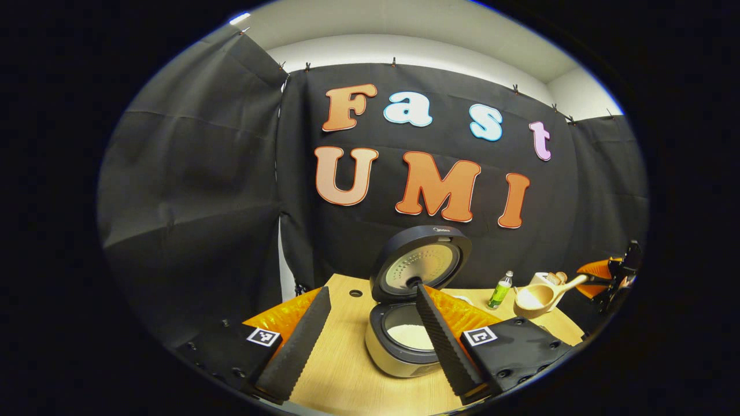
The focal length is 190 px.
(1) Distance to the point at (410, 212) exceeds distance to the dark-lidded round rice cooker at pixel (409, 306) by how much in centimeters?
Solution: About 41 centimetres further away.
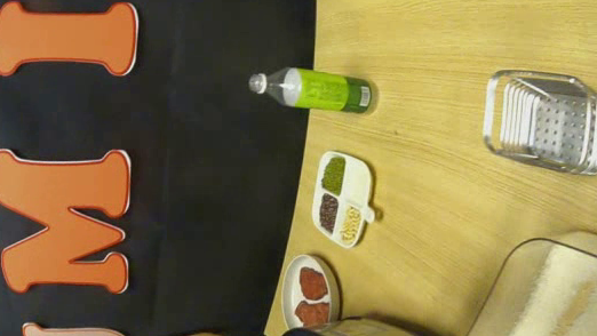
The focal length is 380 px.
(2) Distance to the point at (305, 280) exceeds distance to the point at (37, 130) by how much in centimeters?
Solution: About 20 centimetres further away.
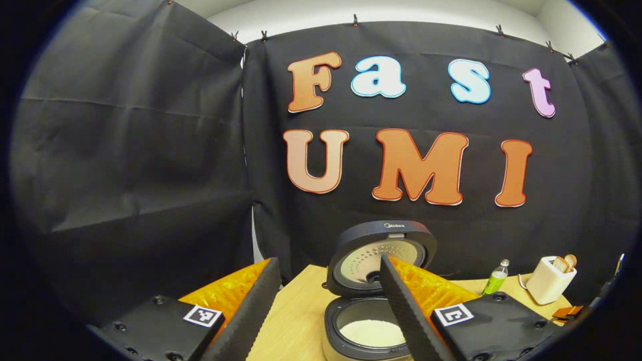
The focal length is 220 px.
(3) Distance to the point at (214, 33) exceeds distance to the point at (238, 293) by how much in centimeters?
Solution: About 66 centimetres further away.
